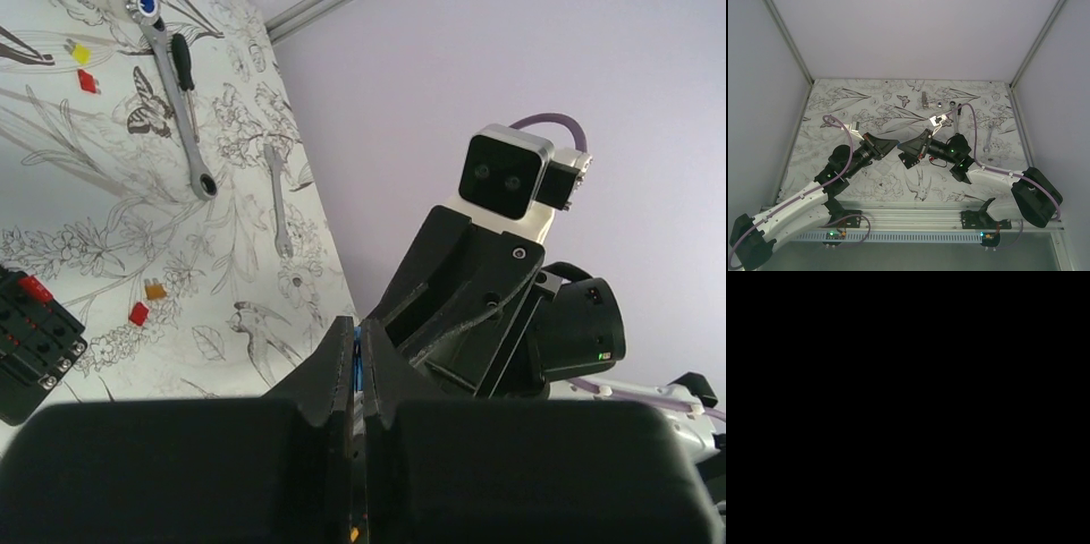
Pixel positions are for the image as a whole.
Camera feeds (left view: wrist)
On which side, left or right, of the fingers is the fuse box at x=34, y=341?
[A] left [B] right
A
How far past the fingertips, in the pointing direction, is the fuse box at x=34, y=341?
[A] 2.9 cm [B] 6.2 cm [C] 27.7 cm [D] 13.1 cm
B
